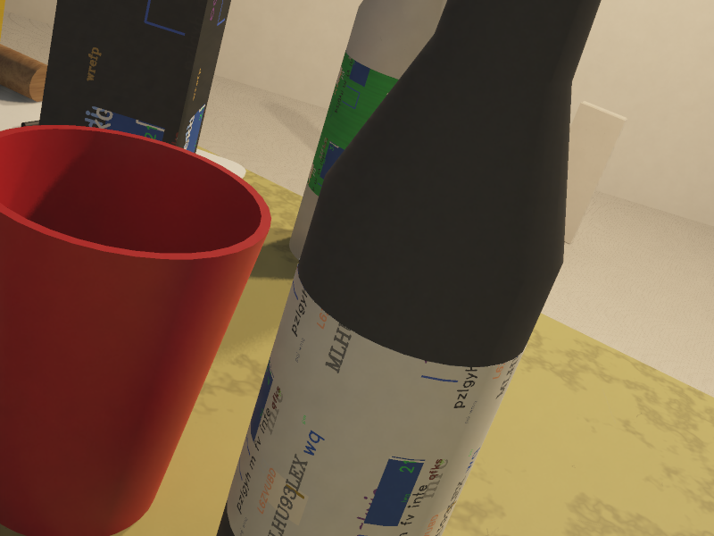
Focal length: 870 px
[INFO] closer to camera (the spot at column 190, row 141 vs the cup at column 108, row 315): the cup at column 108, row 315
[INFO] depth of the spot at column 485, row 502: 0.344 m
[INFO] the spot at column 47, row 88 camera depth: 0.450 m
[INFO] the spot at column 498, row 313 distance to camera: 0.189 m
